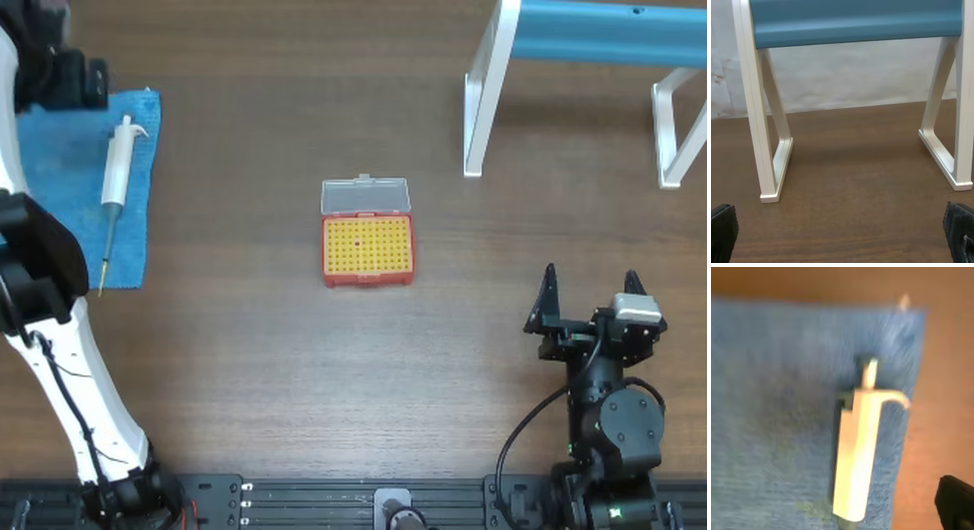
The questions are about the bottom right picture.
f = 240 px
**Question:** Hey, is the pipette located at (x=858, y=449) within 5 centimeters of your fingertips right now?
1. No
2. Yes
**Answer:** 1

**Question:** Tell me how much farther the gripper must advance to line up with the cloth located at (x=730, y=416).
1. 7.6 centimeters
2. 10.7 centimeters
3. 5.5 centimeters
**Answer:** 2

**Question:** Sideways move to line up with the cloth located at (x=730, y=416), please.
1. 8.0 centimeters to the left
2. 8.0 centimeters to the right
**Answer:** 1

